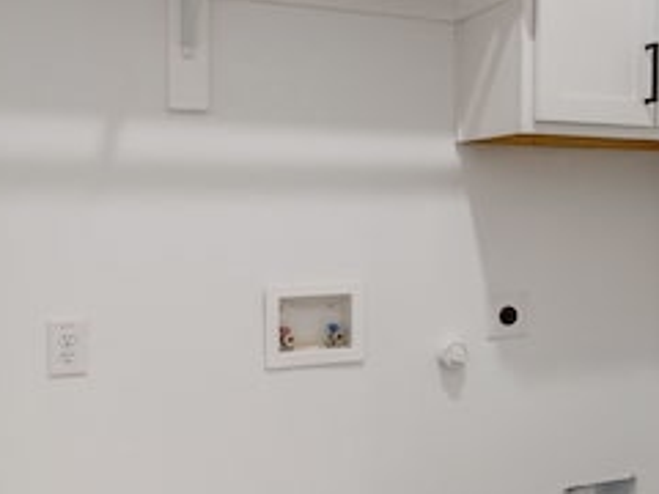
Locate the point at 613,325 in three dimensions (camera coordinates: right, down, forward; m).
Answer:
(0.86, 0.23, 2.24)

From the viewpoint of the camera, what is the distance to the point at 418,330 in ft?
6.70

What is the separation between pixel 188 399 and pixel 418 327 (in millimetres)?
613

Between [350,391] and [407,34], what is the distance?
93 centimetres

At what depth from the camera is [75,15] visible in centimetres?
173

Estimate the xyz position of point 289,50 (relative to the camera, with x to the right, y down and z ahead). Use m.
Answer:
(-0.09, -0.48, 1.87)

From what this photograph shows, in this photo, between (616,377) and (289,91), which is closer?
(289,91)

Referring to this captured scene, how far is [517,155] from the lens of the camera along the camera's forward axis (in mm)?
2101

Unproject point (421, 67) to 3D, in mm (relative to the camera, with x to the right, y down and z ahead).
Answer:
(247, -471, 1988)

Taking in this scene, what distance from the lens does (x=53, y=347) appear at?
1751mm

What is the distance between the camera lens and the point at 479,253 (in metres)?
2.08

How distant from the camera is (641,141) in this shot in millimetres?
1919

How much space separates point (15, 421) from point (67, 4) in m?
0.91

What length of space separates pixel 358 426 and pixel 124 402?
0.58m

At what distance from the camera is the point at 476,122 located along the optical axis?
1.94m

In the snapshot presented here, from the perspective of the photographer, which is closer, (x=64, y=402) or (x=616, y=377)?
(x=64, y=402)

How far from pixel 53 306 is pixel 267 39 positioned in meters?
0.78

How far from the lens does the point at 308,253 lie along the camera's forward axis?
1926 millimetres

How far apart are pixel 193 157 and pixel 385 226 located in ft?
1.69

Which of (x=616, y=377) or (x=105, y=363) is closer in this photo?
(x=105, y=363)

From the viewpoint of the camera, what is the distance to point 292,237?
6.27 feet
